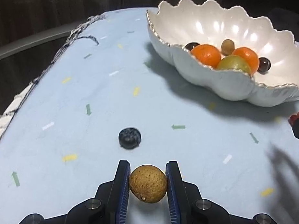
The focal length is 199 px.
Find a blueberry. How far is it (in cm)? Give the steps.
Position in the image: (129, 137)
Opposite edges: (118, 138), (141, 138)
Size in pixels = 141 - 118 = 23 px
Actual size ≈ 2.1 cm
Depth = focal length × actual size / size in pixels = 199 × 2.1 / 23 = 18.2 cm
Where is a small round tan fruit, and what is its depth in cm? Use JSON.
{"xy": [148, 184], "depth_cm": 10.2}
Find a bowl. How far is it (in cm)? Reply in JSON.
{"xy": [273, 32], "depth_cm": 31.2}
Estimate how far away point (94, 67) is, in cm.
27.6
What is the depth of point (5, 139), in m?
0.182
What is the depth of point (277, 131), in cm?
21.3
